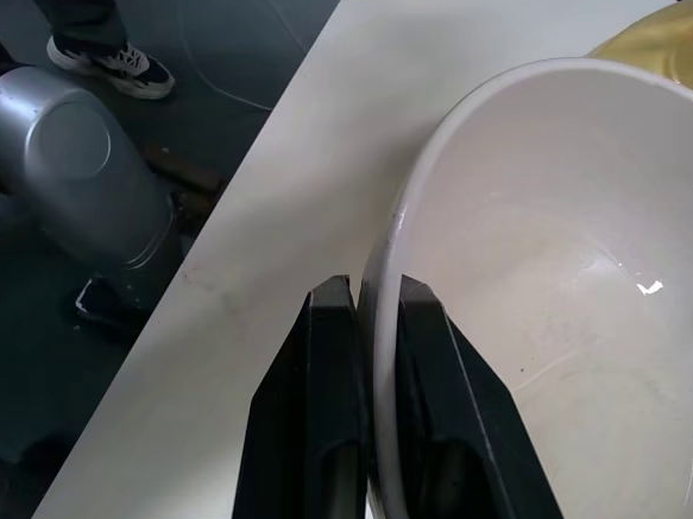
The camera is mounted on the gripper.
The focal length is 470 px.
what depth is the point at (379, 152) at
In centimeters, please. 31.5 cm
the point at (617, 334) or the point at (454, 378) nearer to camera the point at (454, 378)
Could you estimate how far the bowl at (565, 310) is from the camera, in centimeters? 14.0 cm
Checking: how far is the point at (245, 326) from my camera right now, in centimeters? 24.0 cm
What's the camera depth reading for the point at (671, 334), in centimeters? 14.6 cm
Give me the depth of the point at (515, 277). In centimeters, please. 13.7 cm
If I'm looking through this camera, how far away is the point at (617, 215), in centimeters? 14.6 cm
